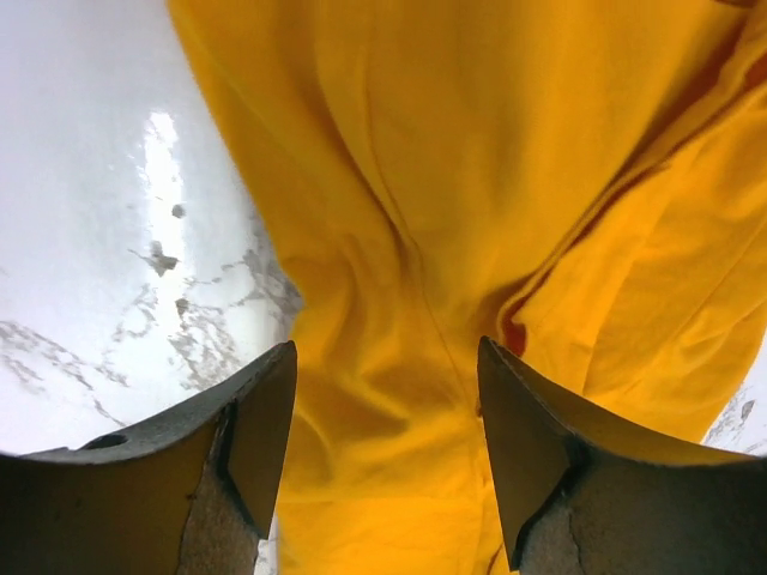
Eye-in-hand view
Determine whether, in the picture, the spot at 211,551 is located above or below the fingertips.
below

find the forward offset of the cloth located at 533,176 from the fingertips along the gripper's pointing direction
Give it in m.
0.029

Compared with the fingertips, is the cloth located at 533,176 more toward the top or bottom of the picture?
top

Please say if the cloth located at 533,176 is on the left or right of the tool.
right

